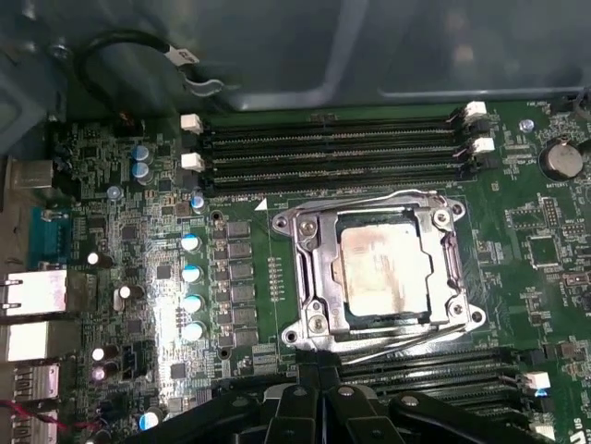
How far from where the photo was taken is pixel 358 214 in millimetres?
188

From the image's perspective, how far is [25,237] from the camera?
0.163 m

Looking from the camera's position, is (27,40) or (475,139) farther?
(475,139)

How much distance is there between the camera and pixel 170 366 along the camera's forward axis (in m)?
0.170

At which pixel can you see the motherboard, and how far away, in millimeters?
(232,278), 175 millimeters

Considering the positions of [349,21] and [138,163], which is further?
[138,163]

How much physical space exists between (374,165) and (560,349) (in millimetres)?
134

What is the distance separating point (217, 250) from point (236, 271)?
0.054 feet

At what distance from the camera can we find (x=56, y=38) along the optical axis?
136 mm

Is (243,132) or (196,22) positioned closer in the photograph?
(196,22)

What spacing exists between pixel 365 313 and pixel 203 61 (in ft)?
0.455

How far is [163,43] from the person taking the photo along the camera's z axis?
15.0 cm

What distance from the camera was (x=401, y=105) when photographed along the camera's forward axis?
0.208 metres

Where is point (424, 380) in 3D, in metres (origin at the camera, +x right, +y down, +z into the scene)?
(0.063, 0.074, 0.176)

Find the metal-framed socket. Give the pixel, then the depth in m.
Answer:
(305,278), 0.181 m

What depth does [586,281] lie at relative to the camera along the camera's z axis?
193mm

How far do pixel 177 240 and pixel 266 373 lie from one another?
78 mm

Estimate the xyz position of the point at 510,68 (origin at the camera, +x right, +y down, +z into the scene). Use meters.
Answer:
(0.112, -0.082, 0.187)

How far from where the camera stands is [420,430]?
0.102 metres
